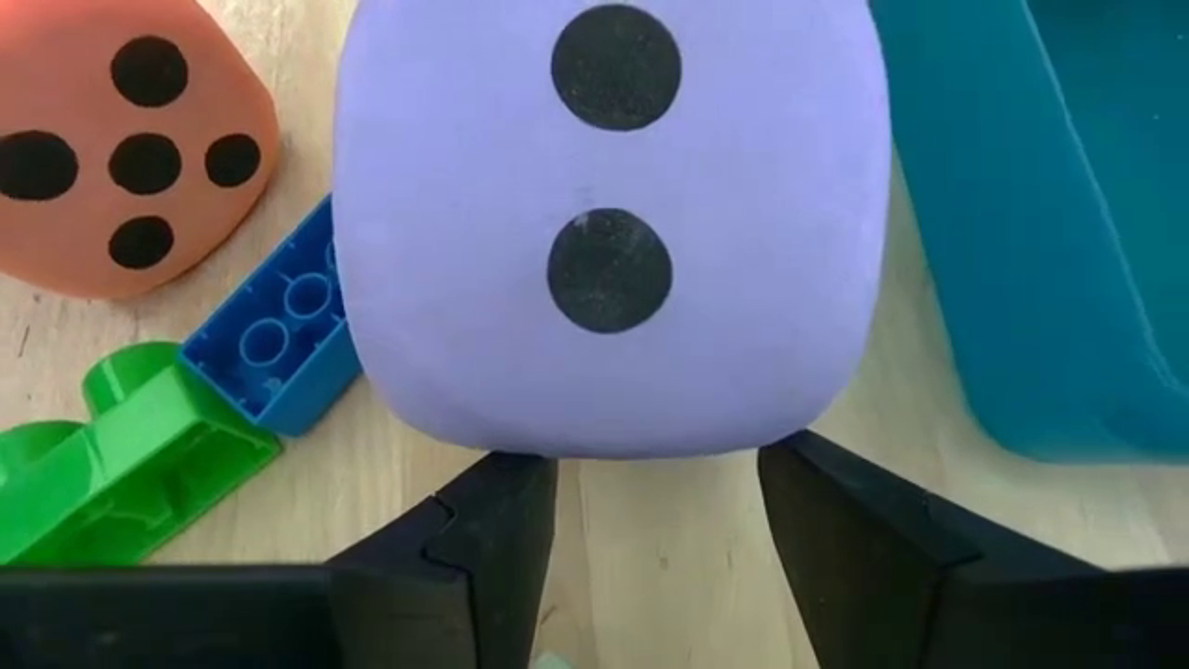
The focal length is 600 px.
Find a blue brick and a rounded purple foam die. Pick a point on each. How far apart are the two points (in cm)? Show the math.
Blue brick: pixel (270, 350), depth ≈ 15.8 cm
Rounded purple foam die: pixel (614, 160), depth ≈ 7.5 cm
Offset in the image plane ≈ 9.2 cm
Depth offset = 15.8 − 7.5 = 8.3 cm
Distance = √(offset in the image plane² + depth offset²) = √(9.2² + 8.3²) = 12.4 cm
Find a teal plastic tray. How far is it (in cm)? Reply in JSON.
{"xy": [1043, 82], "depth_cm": 11.6}
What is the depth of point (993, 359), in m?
0.14
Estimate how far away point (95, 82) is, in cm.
13.1
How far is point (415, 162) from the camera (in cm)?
7.5
